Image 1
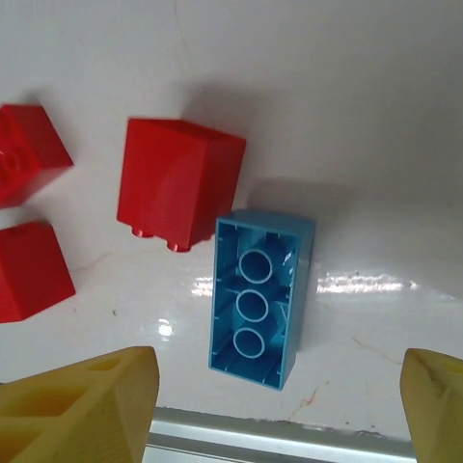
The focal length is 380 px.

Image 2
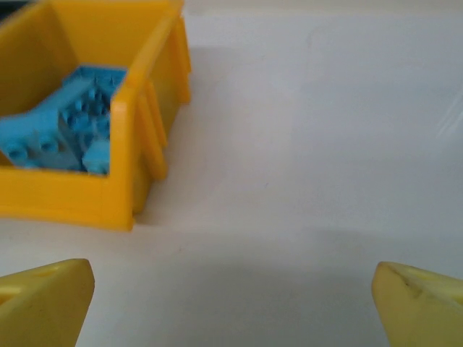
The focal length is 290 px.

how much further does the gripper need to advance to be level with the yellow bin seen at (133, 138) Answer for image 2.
7 centimetres.

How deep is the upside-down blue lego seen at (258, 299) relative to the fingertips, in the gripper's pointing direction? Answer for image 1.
5 centimetres.

